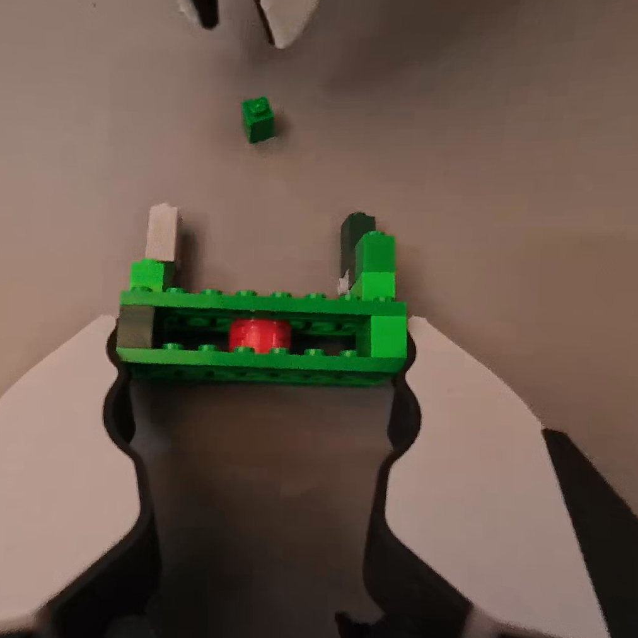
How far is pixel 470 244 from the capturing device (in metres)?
0.163

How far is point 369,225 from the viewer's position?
0.148m

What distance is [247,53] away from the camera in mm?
174

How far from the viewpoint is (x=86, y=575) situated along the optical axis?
6.0 cm

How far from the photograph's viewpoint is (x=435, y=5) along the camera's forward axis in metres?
0.188

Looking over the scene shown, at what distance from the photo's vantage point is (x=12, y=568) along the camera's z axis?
0.059m

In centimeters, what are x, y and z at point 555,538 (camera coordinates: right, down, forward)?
(3.2, 3.1, 7.3)

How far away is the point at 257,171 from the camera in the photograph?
0.531ft

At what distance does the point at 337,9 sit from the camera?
0.602 feet

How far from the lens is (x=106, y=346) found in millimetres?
106
